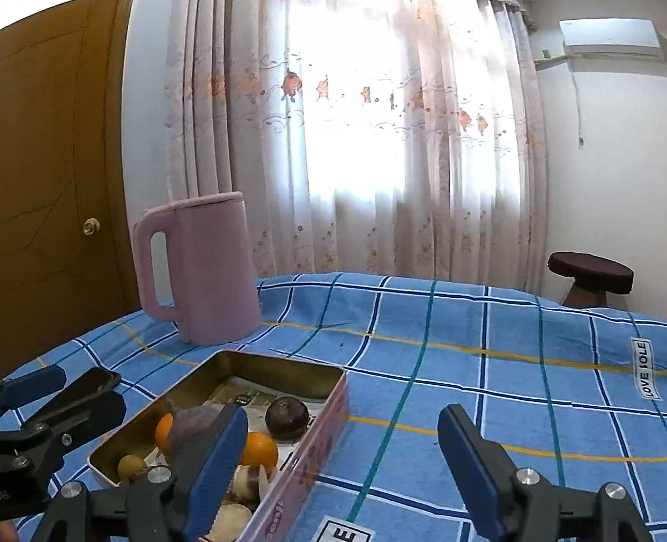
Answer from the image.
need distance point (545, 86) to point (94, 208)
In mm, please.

~2868 millimeters

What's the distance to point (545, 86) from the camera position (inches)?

~73 inches

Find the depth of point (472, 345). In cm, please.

~38 centimeters

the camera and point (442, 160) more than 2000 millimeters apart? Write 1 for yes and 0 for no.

0

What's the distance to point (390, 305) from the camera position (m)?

~0.46 meters

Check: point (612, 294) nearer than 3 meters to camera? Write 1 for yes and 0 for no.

1

